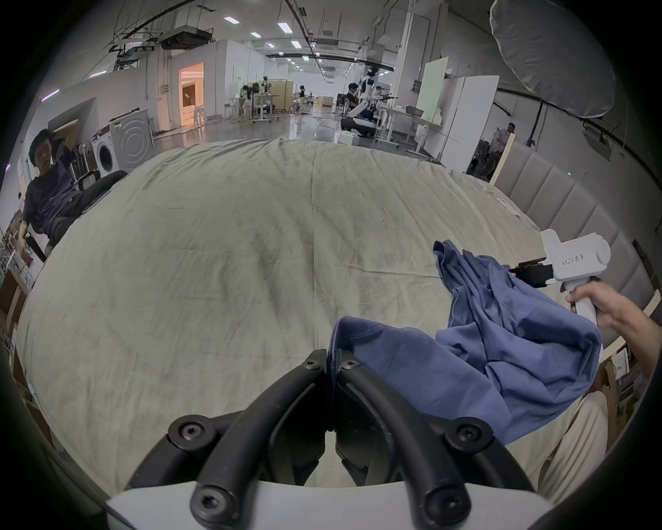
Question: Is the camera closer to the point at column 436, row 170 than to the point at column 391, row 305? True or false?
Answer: False

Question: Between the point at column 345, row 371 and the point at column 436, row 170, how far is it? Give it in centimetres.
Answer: 86.0 cm

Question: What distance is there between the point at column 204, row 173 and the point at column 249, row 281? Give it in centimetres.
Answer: 39.9 cm

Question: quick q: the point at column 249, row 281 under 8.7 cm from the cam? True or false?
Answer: False

